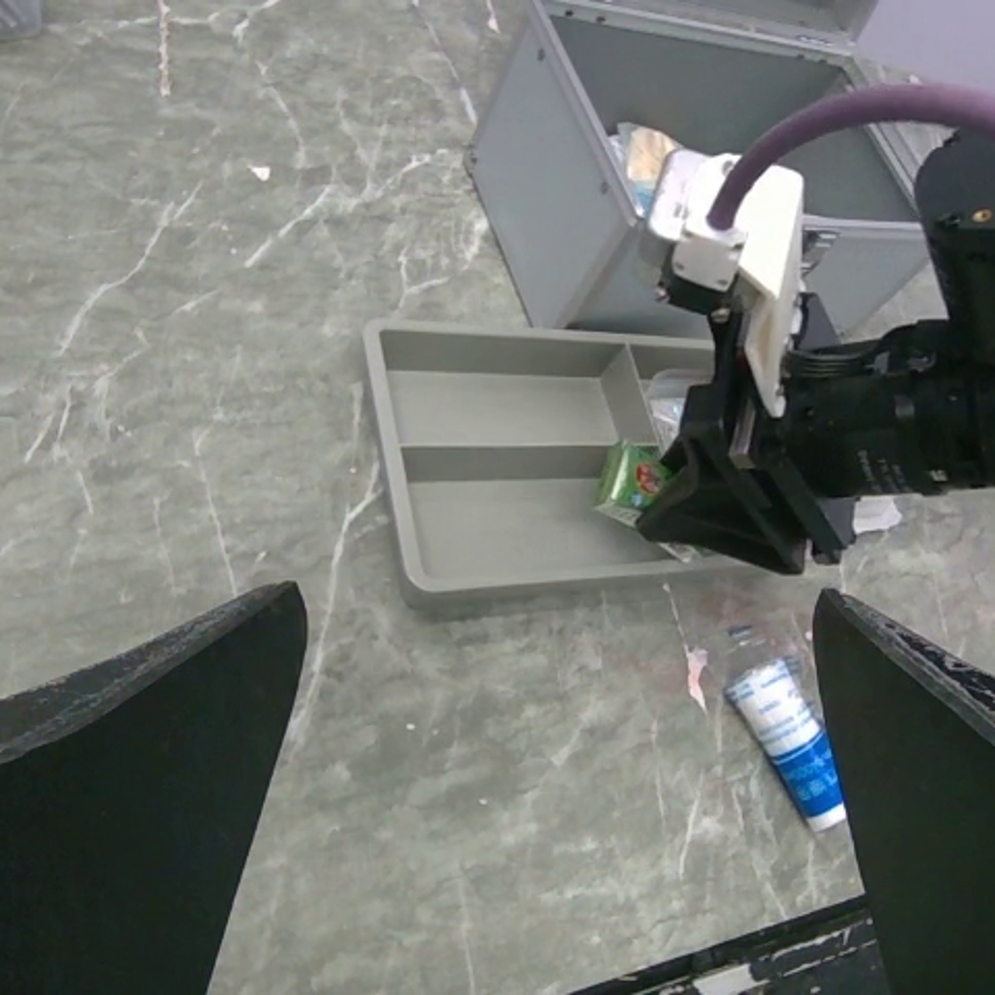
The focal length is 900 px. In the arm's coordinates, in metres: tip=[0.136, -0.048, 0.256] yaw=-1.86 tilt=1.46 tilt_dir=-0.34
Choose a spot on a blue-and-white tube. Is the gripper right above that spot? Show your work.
Blue-and-white tube: at (761, 693)
Spot straight below the gripper: (290, 861)
Offset right in the image ≈ 0.204 m
Offset up in the image ≈ 0.092 m
Image right, in the arm's axes = (cos(yaw), sin(yaw)) = (cos(-1.86), sin(-1.86)) = (-0.285, -0.958)
Image up, in the arm's axes = (-sin(yaw), cos(yaw)) = (0.958, -0.285)
Move = offset right * image right + offset up * image up = 0.204 * (-0.285, -0.958) + 0.092 * (0.958, -0.285) = (0.030, -0.222) m
New position = tip + move = (0.136, -0.048) + (0.030, -0.222) = (0.166, -0.270) m
Distance to move = sqrt(0.030^2 + (-0.222)^2) = 0.224 m
Lined up (within 0.02 m)? 0.224 >= 0.02, so no
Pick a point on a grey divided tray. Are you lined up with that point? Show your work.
Grey divided tray: at (506, 405)
Spot straight below the gripper: (290, 861)
Offset right in the image ≈ 0.069 m
Offset up in the image ≈ 0.241 m
Image right, in the arm's axes = (cos(yaw), sin(yaw)) = (cos(-1.86), sin(-1.86)) = (-0.285, -0.958)
Image up, in the arm's axes = (-sin(yaw), cos(yaw)) = (0.958, -0.285)
Move = offset right * image right + offset up * image up = 0.069 * (-0.285, -0.958) + 0.241 * (0.958, -0.285) = (0.211, -0.135) m
New position = tip + move = (0.136, -0.048) + (0.211, -0.135) = (0.347, -0.183) m
Distance to move = sqrt(0.211^2 + (-0.135)^2) = 0.250 m
Lined up (within 0.02 m)? 0.250 >= 0.02, so no
